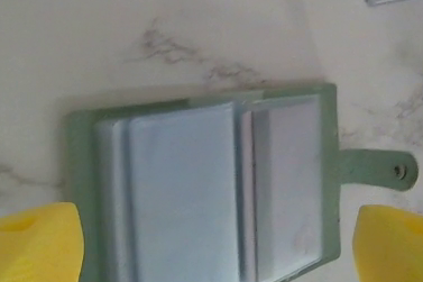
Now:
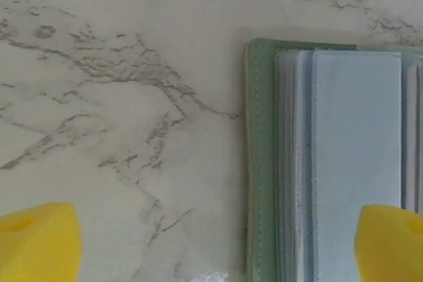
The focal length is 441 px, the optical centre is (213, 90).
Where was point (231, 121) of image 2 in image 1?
[55, 190]
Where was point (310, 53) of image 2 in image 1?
[127, 122]
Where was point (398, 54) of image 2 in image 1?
[230, 105]
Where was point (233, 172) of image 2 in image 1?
hidden
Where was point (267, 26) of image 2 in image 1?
[91, 92]
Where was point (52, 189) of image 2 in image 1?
out of view
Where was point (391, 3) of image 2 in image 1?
[227, 51]
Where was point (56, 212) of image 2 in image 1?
on the gripper
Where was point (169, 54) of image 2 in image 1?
out of view
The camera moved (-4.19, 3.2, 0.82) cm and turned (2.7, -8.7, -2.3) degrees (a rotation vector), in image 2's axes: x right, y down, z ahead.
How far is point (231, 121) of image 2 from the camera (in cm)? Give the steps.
Same point in image 1: (55, 190)
Lens distortion: small
With the camera's turn undone = (55, 190) rotated by (-2.7, 8.7, 2.3) degrees = (122, 202)
Parallax in x = 122 - 231 = -109 px
Pixels from centre = 122 - 213 = -91 px
Depth = (focal length × move right - pixels from centre × move ahead) / parallax = (441 × (-4.19) - (-91) × 0.82) / (-109) = (-1847.79 - (-74.62)) / (-109) = -1773.17 / (-109) = 16.3 cm
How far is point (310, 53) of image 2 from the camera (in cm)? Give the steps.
Same point in image 1: (127, 122)
Lens distortion: small
With the camera's turn undone = (127, 122) rotated by (-2.7, 8.7, 2.3) degrees = (193, 140)
Parallax in x = 193 - 310 = -117 px
Pixels from centre = 193 - 213 = -20 px
Depth = (focal length × move right - pixels from centre × move ahead) / parallax = (441 × (-4.19) - (-20) × 0.82) / (-117) = (-1847.79 - (-16.4)) / (-117) = -1831.39 / (-117) = 15.7 cm
